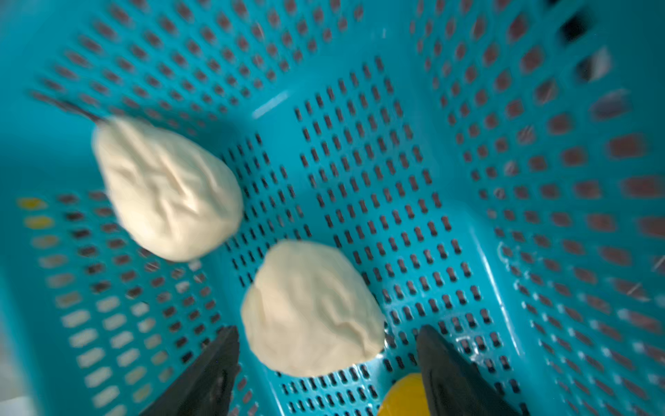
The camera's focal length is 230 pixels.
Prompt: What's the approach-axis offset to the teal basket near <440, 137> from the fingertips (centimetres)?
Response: About 8.6 cm.

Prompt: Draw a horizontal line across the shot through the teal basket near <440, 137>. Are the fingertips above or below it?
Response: Below.

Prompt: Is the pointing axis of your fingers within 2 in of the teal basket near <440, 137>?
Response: No.

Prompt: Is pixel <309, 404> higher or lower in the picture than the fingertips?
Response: Lower.

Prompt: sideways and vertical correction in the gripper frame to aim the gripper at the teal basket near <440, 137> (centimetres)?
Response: Right: 7.0 cm and up: 5.8 cm.

